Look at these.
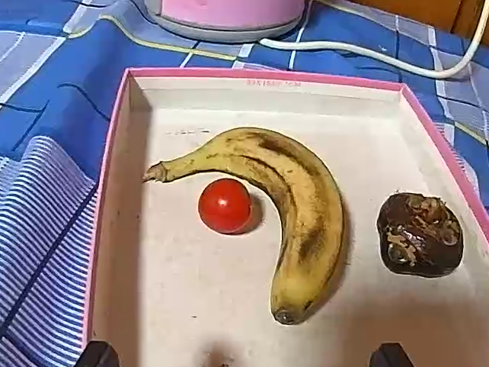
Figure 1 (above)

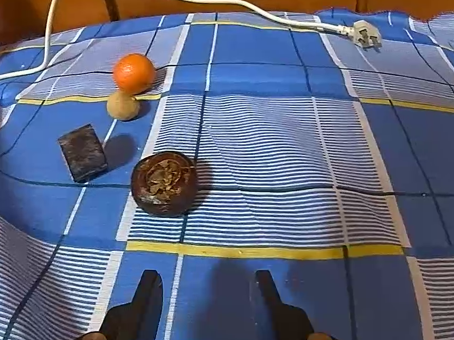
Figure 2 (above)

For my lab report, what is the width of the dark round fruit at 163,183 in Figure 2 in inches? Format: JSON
{"value_in": 1.6}
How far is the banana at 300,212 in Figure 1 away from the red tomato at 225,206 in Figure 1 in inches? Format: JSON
{"value_in": 1.3}
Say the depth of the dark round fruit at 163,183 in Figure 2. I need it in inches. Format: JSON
{"value_in": 7.4}
